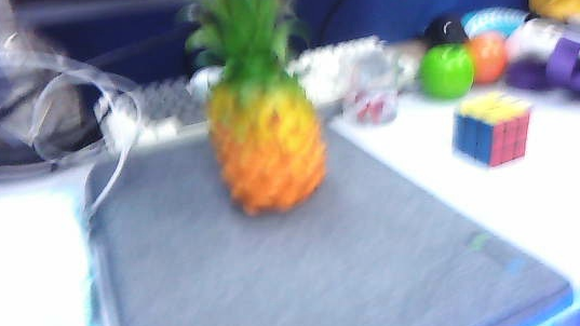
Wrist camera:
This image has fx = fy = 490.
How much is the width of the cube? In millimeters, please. Approximately 76 millimetres.
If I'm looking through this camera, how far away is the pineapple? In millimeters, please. Maybe 396 millimetres.
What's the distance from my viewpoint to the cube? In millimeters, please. The camera is 504 millimetres from the cube.
